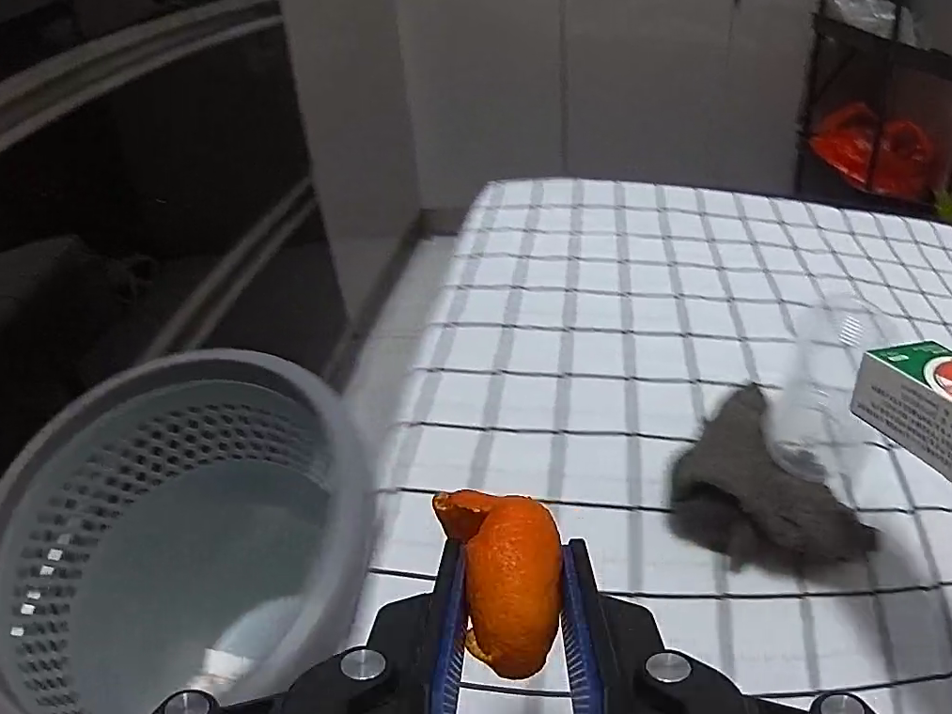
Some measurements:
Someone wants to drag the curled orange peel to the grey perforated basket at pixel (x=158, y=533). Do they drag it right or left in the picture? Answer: left
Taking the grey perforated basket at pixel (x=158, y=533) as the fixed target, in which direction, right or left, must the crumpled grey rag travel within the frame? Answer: left
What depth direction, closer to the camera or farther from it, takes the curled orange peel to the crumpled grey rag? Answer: farther
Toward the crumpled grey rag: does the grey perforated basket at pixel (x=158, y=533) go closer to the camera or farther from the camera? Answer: closer
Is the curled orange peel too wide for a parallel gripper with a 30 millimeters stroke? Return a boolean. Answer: false
